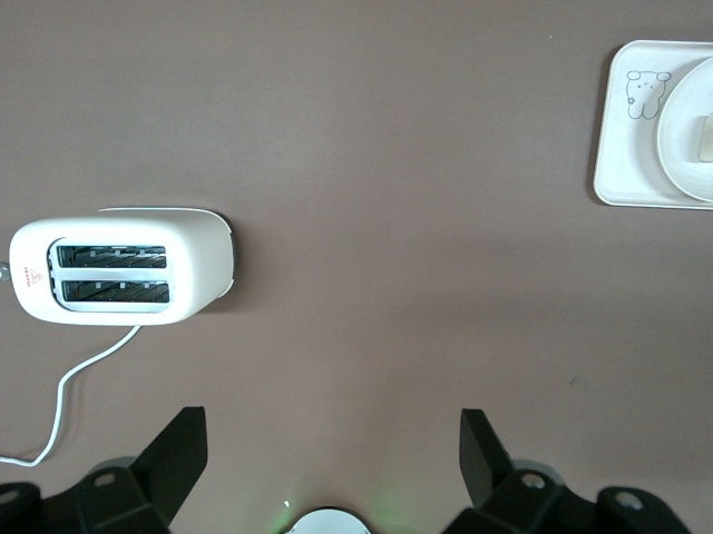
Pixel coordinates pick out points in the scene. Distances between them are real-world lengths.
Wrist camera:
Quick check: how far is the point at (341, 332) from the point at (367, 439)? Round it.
roughly 0.19 metres
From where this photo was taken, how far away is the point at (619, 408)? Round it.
roughly 0.69 metres
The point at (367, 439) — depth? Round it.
roughly 0.71 metres
